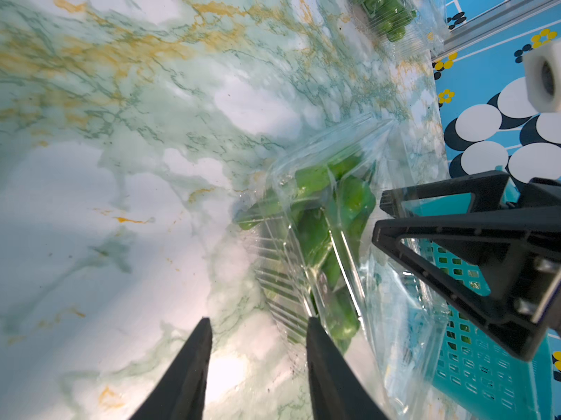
**L/R offset to the teal basket near (499, 387) from the tips? Give it in mm.**
right 229

**which way in the cam pic up or down so the jaws face the teal basket near (499, 387)**
down

**Is the teal basket near (499, 387) beyond where the jaws end up after a 100 mm advance along their pointing direction? Yes or no?**
no

